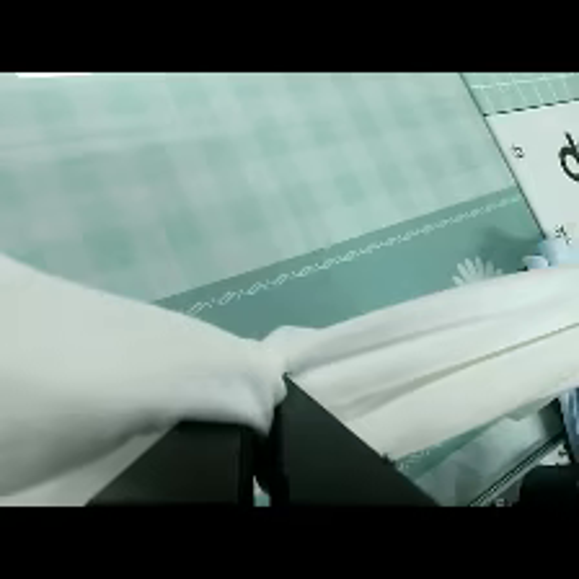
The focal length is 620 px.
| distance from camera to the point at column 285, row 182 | 67 centimetres. |
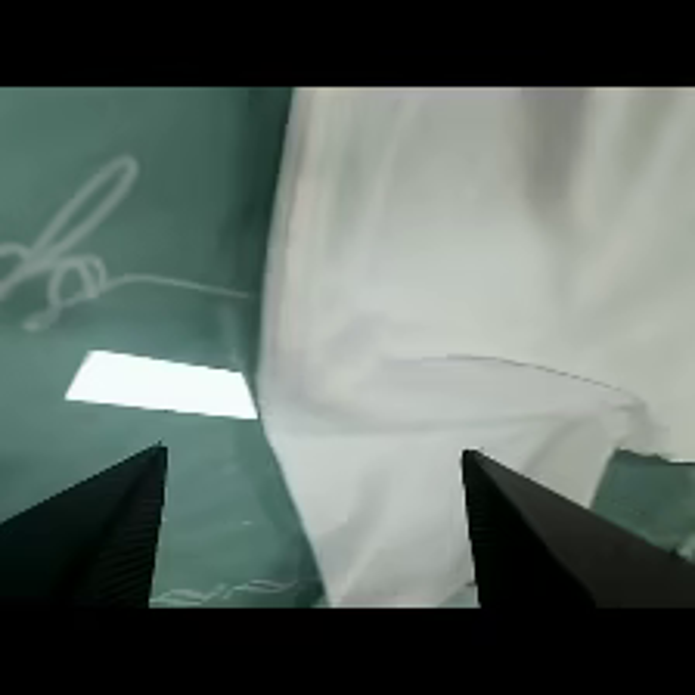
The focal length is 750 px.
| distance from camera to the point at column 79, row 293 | 17 centimetres. |
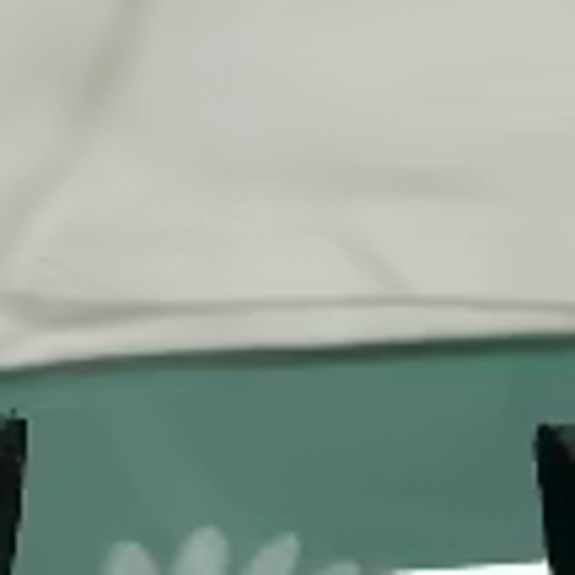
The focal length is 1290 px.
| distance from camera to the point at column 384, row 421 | 31 centimetres. |
